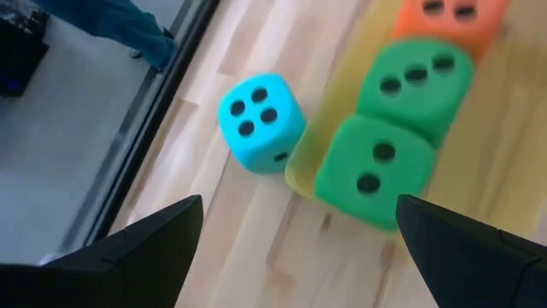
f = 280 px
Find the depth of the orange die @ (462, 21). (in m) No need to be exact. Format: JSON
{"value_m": 0.22}
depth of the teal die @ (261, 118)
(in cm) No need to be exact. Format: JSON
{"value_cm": 26}
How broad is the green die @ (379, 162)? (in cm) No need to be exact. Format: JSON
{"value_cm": 7}
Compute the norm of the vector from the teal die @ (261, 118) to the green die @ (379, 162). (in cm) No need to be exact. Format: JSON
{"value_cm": 11}
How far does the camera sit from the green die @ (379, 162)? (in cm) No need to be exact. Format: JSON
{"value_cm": 21}
